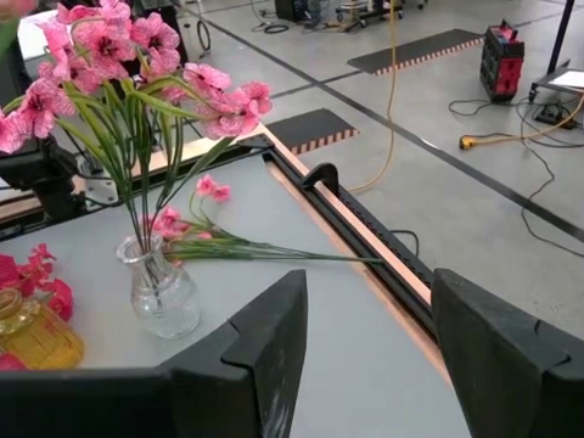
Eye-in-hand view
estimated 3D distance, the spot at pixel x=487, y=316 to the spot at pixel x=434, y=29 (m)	4.765
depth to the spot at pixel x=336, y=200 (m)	0.637
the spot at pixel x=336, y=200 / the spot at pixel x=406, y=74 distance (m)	3.039
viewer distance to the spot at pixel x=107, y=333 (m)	0.505
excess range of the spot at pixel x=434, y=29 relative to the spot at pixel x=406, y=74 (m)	0.821
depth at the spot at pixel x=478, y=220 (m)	1.799
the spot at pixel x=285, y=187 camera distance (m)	0.694
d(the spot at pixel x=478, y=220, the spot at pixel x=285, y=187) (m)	1.428
